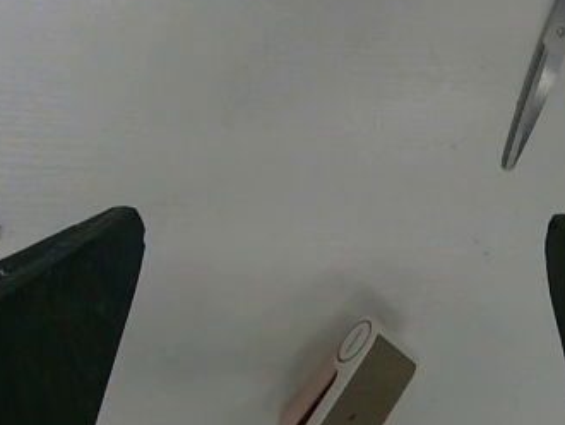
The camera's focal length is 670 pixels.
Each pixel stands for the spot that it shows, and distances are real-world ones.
Please determine how far apart the point at (166, 408) and the point at (47, 381) are.
18.7cm.
Please determine how far apart the point at (517, 379) and the point at (497, 400) are.
1.4cm.
Please determine how far apart the point at (40, 290) and the point at (418, 67) are.
22.0cm.
Where along the depth axis is the point at (40, 290), counting from the camera?
11.2cm.
